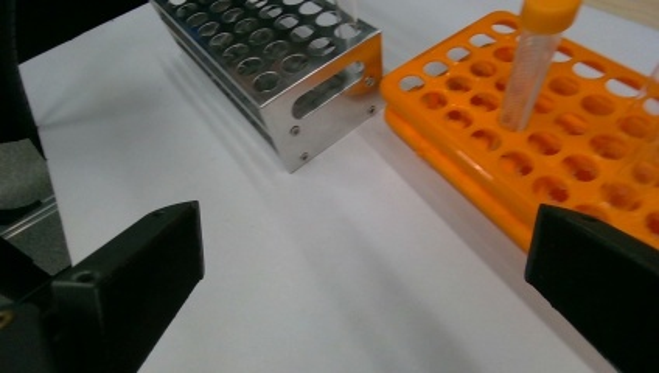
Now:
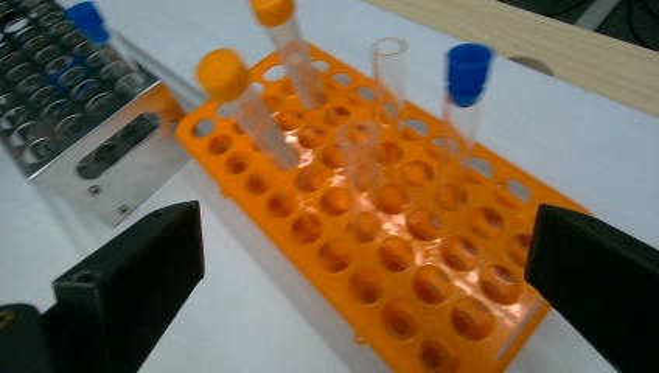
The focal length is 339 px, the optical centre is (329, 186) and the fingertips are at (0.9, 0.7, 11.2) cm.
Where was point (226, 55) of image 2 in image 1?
out of view
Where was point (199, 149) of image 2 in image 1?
[410, 103]
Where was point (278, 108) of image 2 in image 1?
[494, 73]
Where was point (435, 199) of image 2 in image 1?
out of view
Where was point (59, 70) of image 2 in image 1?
[274, 16]
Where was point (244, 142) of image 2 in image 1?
[460, 100]
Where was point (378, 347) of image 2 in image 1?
out of view
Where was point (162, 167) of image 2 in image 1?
[345, 121]
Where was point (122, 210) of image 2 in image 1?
[303, 157]
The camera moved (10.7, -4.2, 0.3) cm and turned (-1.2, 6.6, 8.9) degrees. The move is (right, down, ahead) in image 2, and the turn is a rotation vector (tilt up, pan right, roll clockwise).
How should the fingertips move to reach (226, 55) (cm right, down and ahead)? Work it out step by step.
In image 1: out of view, so can't triangulate
Depth ≈ 13.9 cm
Right of the camera = (x - centre x) * depth / focal length = (226 - 329) * 13.9 / 339 = -4.2 cm
Down from the camera = (y - centre y) * depth / focal length = (55 - 186) * 13.9 / 339 = -5.4 cm
Offset = (right, down, depth) - fingertips = (-4.2, -5.4, 13.9) - (0.9, 0.7, 11.2) = (-5.1, -6.1, 2.7) cm
Between the fingers? no
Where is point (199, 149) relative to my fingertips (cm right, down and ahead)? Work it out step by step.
In image 1: (410, 103)
Lens distortion: small
Corrected for the turn = (410, 103) rotated by (1.2, -6.6, -8.9) degrees = (356, 89)
Shift in x = 356 - 199 = 157 px
Pixels from centre = 356 - 329 = 27 px
Depth = (focal length * move right - pixels from centre * move ahead) / shift = (339 * 10.7 - 27 * 0.3) / 157 = (3627.3 - 8.1) / 157 = 3619.2 / 157 = 23.1 cm
Right of the camera = (x - centre x) * depth / focal length = (199 - 329) * 23.1 / 339 = -8.9 cm
Down from the camera = (y - centre y) * depth / focal length = (149 - 186) * 23.1 / 339 = -2.5 cm
Offset = (right, down, depth) - fingertips = (-8.9, -2.5, 23.1) - (0.9, 0.7, 11.2) = (-9.8, -3.2, 11.9) cm
Between the fingers? no
